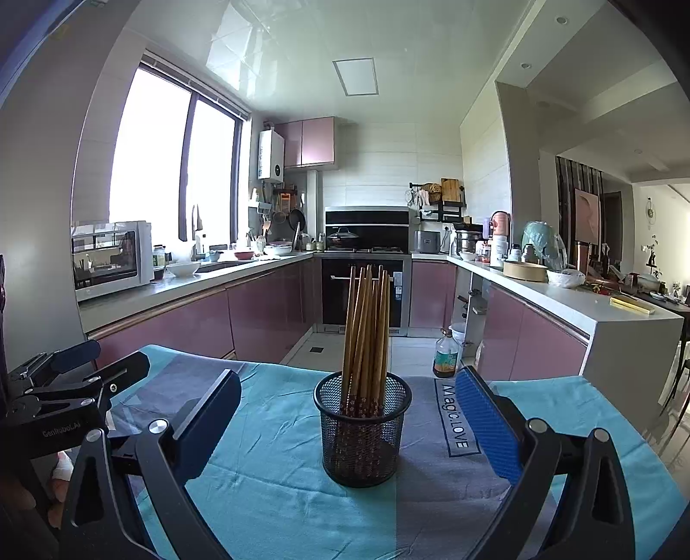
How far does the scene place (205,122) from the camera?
1.615m

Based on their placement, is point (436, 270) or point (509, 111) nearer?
point (509, 111)

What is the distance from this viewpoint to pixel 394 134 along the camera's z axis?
2.559m

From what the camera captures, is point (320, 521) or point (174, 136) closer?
point (320, 521)

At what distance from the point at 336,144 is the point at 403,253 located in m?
1.391

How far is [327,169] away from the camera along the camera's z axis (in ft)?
9.010

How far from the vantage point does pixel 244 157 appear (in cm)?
217.3

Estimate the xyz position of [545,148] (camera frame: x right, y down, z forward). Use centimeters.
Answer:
(247.2, -186.6, 220.5)

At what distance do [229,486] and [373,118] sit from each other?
123.63 inches

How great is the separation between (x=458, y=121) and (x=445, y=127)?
0.204 metres

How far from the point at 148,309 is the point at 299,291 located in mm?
1604

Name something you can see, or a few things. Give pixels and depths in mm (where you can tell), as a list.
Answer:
- white microwave (112,259)
- black mesh cup (362,435)
- worktop (280,496): 200 mm

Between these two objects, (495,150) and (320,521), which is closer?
(320,521)

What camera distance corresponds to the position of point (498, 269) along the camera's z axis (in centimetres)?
135.6

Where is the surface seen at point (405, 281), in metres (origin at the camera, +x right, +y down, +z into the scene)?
(0.534, -0.148, 2.384)

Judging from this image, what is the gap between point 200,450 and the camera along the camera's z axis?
6.7 cm

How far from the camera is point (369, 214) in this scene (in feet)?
8.960

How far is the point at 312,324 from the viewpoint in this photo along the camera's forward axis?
262.2cm
